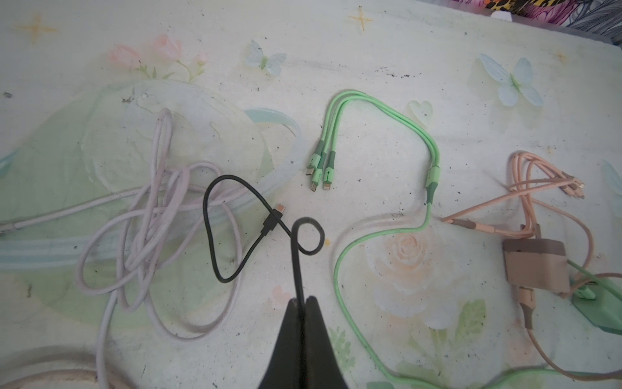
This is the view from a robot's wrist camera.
1. What's the length of the vector from the spot at column 390, row 34 to the spot at column 354, row 97? Answer in cm. A rough figure will do.
Approximately 12 cm.
2. Please report the distance between the lens and the spot at column 280, row 194. Answer in cm. A rough figure will do.
Approximately 20 cm.
3. Estimate the true distance between the spot at column 122, row 346 and the spot at column 280, row 194. Answer in cm. A rough figure will do.
Approximately 15 cm.
4. Would the spot at column 263, row 286 be farther from the viewpoint than the spot at column 390, row 34?
No.
5. Does the spot at column 122, row 346 lie beyond 12 cm of the camera?
Yes.
6. the depth at the spot at column 192, row 310? Answer in cm. A rough figure will do.
Approximately 17 cm.
